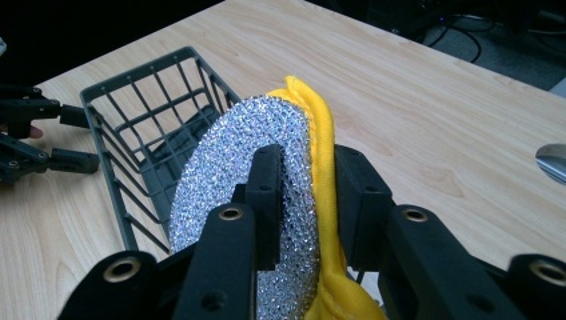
Of the spot at (75, 252) and the spot at (219, 38), which has the smaller depth?
The spot at (75, 252).
Of the spot at (115, 112) and the spot at (521, 40), which has the smaller depth?
The spot at (115, 112).
Of the spot at (495, 35) and the spot at (311, 274), which has the smaller depth?
The spot at (311, 274).
how far apart the spot at (219, 38) and the spot at (521, 40)
1618 mm.
